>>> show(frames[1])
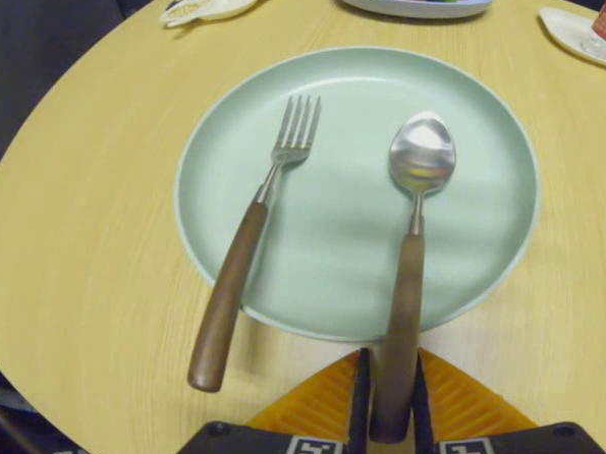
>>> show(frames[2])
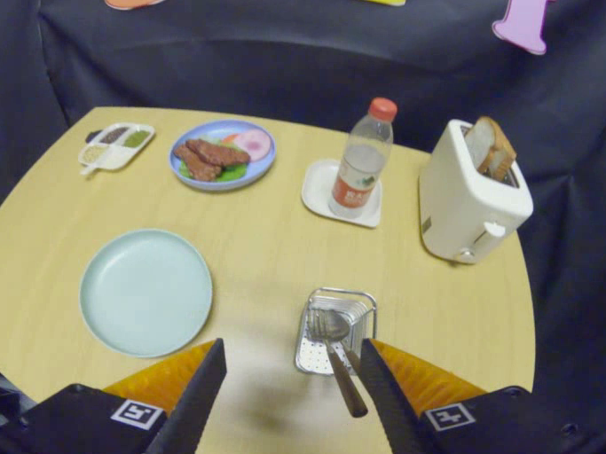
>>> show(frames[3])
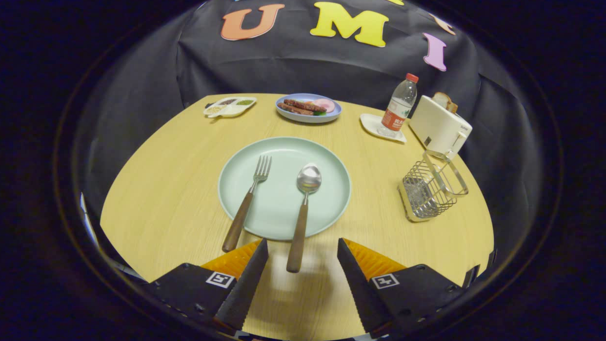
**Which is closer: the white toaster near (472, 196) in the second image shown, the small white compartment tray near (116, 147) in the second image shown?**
white toaster

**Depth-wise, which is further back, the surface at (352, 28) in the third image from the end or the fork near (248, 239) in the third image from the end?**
surface at (352, 28) in the third image from the end

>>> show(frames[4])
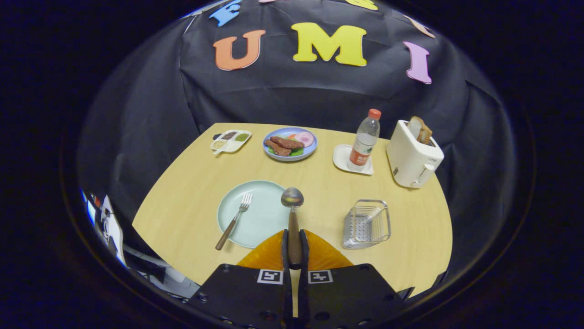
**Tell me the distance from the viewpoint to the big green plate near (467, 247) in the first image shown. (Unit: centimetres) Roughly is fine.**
16

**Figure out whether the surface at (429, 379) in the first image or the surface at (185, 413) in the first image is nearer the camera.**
surface at (429, 379) in the first image

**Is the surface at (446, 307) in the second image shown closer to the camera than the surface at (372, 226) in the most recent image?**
nope

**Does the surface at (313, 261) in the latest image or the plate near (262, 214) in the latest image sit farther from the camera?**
plate near (262, 214) in the latest image

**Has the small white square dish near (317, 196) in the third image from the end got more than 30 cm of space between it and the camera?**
yep

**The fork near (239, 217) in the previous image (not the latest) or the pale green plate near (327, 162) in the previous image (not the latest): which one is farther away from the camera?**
pale green plate

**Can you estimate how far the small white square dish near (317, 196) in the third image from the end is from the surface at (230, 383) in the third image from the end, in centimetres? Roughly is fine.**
36

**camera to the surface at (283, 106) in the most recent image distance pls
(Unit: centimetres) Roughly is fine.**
73

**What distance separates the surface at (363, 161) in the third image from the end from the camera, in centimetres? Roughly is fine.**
35

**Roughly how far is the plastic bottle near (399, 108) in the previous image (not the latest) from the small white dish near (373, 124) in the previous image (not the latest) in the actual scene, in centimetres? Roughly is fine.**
13

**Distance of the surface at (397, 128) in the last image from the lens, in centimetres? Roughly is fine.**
41

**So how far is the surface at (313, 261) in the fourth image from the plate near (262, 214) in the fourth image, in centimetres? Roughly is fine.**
29

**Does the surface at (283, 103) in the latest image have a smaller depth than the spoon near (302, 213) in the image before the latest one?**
nope

